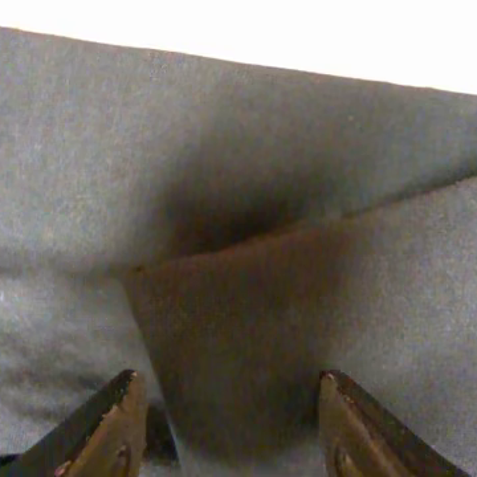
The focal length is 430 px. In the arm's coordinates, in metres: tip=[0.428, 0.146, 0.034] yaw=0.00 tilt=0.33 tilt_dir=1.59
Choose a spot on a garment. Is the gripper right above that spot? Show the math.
Garment: at (369, 227)
Going straight down, the gripper lands at: (230, 378)
Gap right in the picture ≈ 0.035 m
Gap up in the picture ≈ 0.036 m
Picture right, in the arm's axes = (cos(yaw), sin(yaw)) = (cos(0.00), sin(0.00)) = (1.000, 0.000)
Picture up, in the arm's axes = (-sin(yaw), cos(yaw)) = (0.000, 1.000)
Move = gap right * picture right + gap up * picture up = 0.035 * (1.000, 0.000) + 0.036 * (0.000, 1.000) = (0.035, 0.036) m
New position = tip + move = (0.428, 0.146) + (0.035, 0.036) = (0.463, 0.182) m
Distance to move = sqrt(0.035^2 + 0.036^2) = 0.050 m
Lined up (within 0.02 m)? 0.050 >= 0.02, so no
